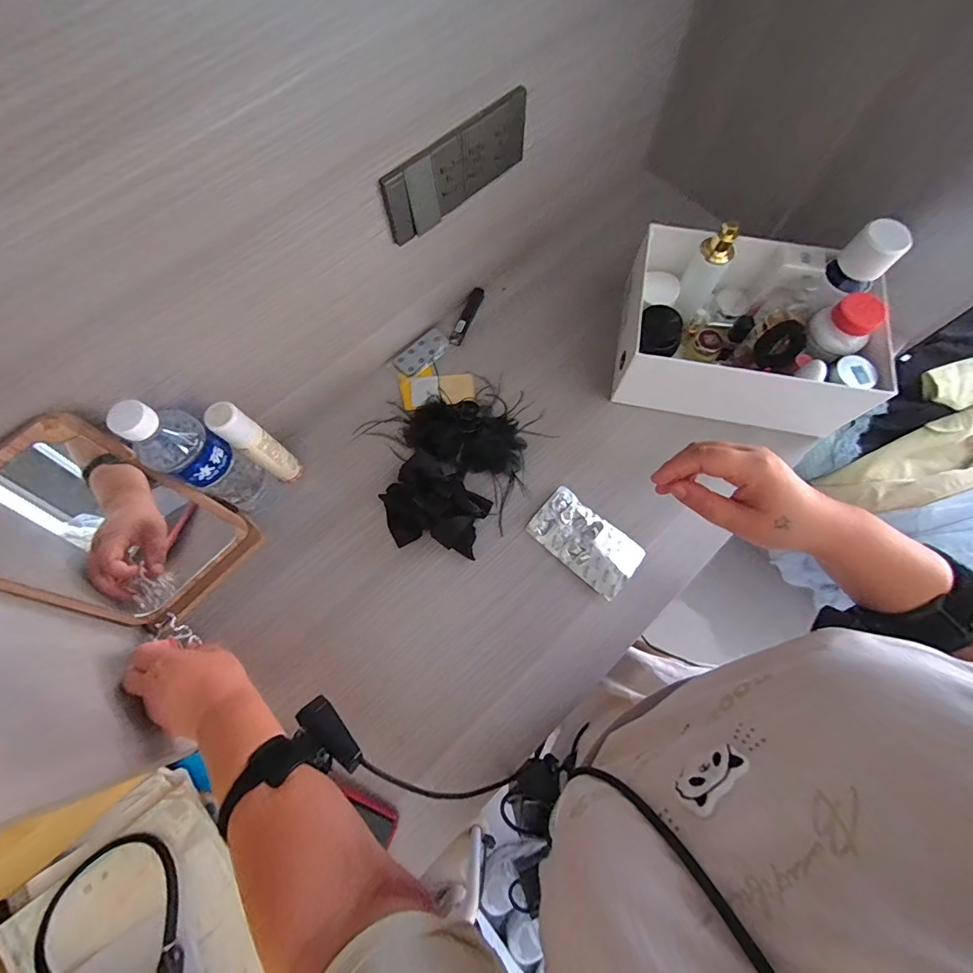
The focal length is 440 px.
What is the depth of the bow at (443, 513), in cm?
54.5
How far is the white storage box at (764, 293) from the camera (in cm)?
57.4
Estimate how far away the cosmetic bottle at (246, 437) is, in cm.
49.9
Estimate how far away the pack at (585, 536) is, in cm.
54.9
